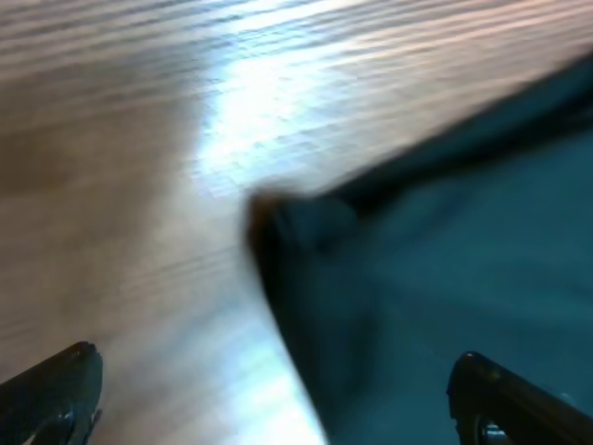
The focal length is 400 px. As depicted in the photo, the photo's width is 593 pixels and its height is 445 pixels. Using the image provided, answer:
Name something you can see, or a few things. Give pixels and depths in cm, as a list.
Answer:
- shirt (476, 249): 18.0 cm

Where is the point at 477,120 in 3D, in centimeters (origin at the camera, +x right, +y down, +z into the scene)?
(7.4, -4.2, 16.8)

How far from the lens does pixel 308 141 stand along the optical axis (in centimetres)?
15.0

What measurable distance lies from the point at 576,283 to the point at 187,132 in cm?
19.7

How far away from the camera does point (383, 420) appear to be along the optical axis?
190 millimetres

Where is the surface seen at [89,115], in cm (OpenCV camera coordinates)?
(-6.8, -3.5, 12.8)

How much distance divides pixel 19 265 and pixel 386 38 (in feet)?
0.503

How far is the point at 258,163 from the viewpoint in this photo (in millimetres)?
147

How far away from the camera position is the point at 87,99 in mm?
127

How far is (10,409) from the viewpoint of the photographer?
62 millimetres

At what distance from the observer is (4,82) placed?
11.9cm

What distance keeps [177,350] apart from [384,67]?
0.135 metres

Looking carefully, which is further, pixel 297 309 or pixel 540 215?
pixel 540 215

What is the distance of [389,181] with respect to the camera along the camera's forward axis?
0.163m

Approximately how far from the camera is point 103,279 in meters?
0.142

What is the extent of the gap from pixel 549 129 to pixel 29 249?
21.1cm

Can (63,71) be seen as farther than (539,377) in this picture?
No

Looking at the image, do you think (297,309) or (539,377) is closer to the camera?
(297,309)
